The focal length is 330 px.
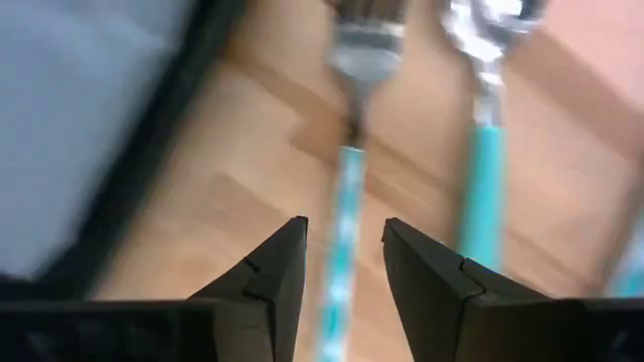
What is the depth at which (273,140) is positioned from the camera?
0.506 ft

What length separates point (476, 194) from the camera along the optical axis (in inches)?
6.53

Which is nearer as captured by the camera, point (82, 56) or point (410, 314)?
point (410, 314)

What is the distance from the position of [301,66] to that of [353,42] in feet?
0.08

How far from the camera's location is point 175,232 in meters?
0.17

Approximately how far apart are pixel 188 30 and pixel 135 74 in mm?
31

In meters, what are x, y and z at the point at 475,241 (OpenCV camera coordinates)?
(0.081, 0.031, 0.171)

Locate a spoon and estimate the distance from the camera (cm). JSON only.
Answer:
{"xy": [483, 101], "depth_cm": 15.9}

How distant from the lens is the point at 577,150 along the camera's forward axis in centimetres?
16.5

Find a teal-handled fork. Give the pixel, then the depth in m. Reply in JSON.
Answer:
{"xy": [346, 191], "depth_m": 0.166}

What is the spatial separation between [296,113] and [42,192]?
0.13 m

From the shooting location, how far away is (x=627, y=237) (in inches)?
6.97

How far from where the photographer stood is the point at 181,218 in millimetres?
165

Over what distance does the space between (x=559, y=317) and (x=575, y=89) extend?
0.530 ft

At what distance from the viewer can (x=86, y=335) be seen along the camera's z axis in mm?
34

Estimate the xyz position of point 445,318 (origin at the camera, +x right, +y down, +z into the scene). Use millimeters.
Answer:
(26, 29, 68)

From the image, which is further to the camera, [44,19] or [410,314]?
[44,19]

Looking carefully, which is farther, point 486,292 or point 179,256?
point 179,256

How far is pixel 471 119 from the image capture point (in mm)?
162
